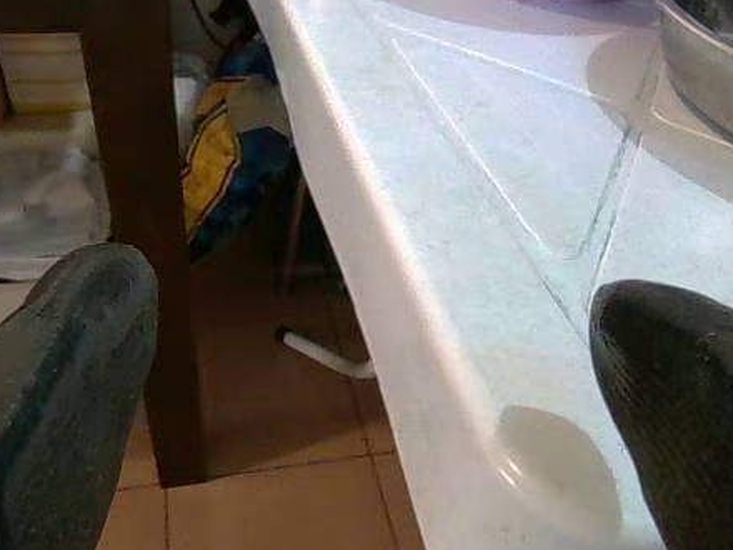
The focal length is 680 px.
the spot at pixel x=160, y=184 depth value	54.2 cm
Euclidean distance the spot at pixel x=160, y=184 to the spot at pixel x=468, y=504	47.4 cm
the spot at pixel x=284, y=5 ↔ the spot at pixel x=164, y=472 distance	70.8 cm
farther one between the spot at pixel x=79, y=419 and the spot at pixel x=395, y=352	the spot at pixel x=395, y=352
